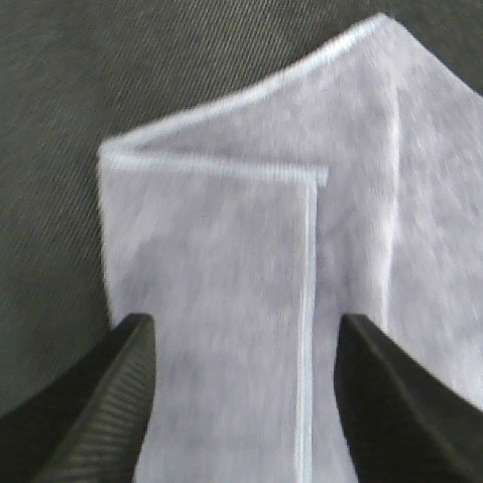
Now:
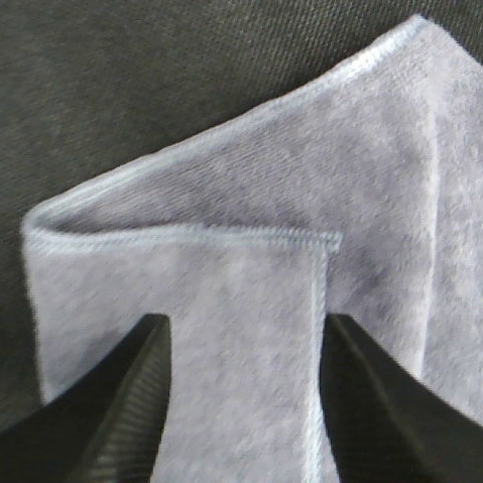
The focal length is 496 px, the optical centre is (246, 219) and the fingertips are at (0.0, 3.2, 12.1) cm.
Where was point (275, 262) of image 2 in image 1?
[278, 191]
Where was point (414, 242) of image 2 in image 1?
[382, 178]
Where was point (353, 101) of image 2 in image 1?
[336, 73]
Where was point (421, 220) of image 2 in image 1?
[387, 162]
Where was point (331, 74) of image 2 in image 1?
[320, 53]
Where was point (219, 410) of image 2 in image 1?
[234, 305]
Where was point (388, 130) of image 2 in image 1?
[362, 95]
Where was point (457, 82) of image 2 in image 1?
[414, 66]
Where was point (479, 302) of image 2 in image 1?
[435, 233]
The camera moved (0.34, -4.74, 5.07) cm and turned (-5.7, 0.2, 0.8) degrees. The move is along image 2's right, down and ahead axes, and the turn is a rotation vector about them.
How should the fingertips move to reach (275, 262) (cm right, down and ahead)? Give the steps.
Match in image 1: (278, 191)
Lens distortion: small
With the camera's turn undone = (278, 191) rotated by (5.7, -0.2, -0.8) degrees = (276, 141)
Disparity in y = 141 - 262 = -121 px
Pixels from centre = 141 - 219 = -78 px
Depth = (focal length * move down - pixels from centre * move ahead) / disparity = (496 * (-4.74) - (-78) * 5.07) / (-121) = (-2351.04 - (-395.46)) / (-121) = -1955.58 / (-121) = 16.2 cm
Right of the camera = (x - centre x) * depth / focal length = (275 - 246) * 16.2 / 496 = 0.9 cm
Down from the camera = (y - centre y) * depth / focal length = (262 - 219) * 16.2 / 496 = 1.4 cm
Offset = (right, down, depth) - fingertips = (0.9, 1.4, 16.2) - (0.0, 3.2, 12.1) = (0.9, -1.8, 4.1) cm
Between the fingers? no
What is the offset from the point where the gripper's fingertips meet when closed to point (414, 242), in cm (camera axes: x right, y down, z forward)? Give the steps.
Match in image 1: (382, 178)
Lens distortion: small
With the camera's turn undone = (382, 178) rotated by (5.7, -0.2, -0.8) degrees = (381, 126)
Disparity in y = 126 - 242 = -116 px
Pixels from centre = 126 - 219 = -93 px
Depth = (focal length * move down - pixels from centre * move ahead) / disparity = (496 * (-4.74) - (-93) * 5.07) / (-116) = (-2351.04 - (-471.51)) / (-116) = -1879.53 / (-116) = 16.2 cm
Right of the camera = (x - centre x) * depth / focal length = (414 - 246) * 16.2 / 496 = 5.5 cm
Down from the camera = (y - centre y) * depth / focal length = (242 - 219) * 16.2 / 496 = 0.8 cm
Offset = (right, down, depth) - fingertips = (5.5, 0.8, 16.2) - (0.0, 3.2, 12.1) = (5.5, -2.4, 4.1) cm
Between the fingers? no
